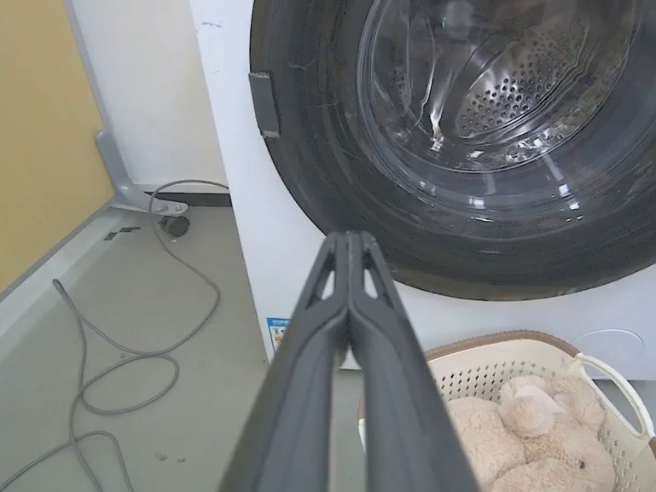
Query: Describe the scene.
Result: A dark gripper points toward the front of a white washing machine with a large round door. A basket with a plush toy inside sits in front of the machine. To the left, a grey cable lies in loops on the floor near a yellowish panel with a caster beside it.
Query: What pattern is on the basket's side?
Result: Rows of small holes
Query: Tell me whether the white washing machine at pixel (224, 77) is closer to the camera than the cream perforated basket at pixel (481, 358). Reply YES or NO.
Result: YES
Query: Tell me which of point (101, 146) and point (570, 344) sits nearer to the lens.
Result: point (570, 344)
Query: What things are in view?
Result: A washing machine, a basket, a plush toy, a grey cable, a caster, a yellowish panel and a gripper are in view.
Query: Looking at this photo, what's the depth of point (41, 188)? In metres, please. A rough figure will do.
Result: 0.90m
